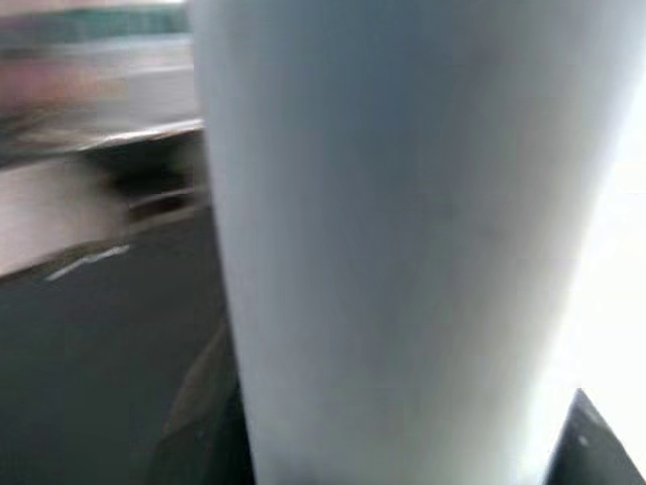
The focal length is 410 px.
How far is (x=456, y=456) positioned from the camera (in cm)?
6.4

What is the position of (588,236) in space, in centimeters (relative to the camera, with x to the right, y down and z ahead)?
(3.5, 0.0, 5.4)

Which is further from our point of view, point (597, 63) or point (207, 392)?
point (207, 392)

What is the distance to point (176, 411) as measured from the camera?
64mm

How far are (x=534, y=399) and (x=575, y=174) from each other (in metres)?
0.035

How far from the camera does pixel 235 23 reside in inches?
1.89

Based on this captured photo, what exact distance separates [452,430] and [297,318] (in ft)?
0.098

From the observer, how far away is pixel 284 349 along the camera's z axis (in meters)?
0.063

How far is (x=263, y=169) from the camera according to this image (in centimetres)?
5.4

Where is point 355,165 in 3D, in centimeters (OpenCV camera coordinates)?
(0.4, -0.9, 4.9)

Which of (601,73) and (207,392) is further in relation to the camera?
(207,392)

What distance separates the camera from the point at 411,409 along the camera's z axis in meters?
0.061

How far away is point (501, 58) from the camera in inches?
1.73

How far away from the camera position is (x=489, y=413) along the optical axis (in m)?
0.062

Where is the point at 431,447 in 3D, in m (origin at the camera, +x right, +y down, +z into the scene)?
(0.017, 0.033, 0.064)

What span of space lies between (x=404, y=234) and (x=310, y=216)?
12 mm

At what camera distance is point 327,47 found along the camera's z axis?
45 millimetres

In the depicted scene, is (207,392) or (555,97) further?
(207,392)

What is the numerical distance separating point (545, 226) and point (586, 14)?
24 mm
